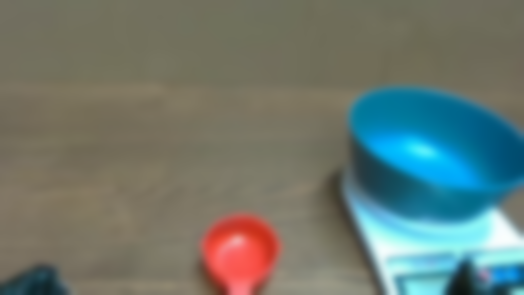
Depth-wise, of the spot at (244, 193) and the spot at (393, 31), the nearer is the spot at (244, 193).
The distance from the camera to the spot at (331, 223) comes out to 41.3 centimetres.
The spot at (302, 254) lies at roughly 37.8 centimetres from the camera.
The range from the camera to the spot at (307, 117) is 58.3 centimetres.
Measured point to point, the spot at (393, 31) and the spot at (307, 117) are 20.2 centimetres apart.
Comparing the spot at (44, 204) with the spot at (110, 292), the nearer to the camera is the spot at (110, 292).
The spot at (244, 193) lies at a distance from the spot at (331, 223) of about 9.9 centimetres.
